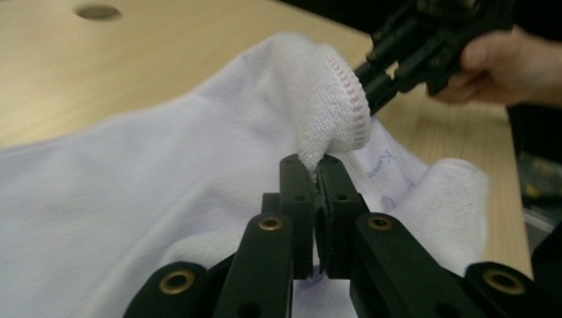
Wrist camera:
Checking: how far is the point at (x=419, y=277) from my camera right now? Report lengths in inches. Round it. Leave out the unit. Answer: 2
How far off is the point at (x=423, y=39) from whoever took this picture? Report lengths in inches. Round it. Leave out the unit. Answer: 9
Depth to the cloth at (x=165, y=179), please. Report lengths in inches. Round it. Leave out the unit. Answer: 8
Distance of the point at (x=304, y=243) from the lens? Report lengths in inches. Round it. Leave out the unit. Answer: 3
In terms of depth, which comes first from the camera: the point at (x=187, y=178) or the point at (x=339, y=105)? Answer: point at (x=339, y=105)
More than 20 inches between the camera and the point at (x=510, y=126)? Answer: no
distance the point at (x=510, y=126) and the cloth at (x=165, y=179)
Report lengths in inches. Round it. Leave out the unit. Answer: 17
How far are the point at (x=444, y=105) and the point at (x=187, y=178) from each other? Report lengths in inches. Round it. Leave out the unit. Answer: 14
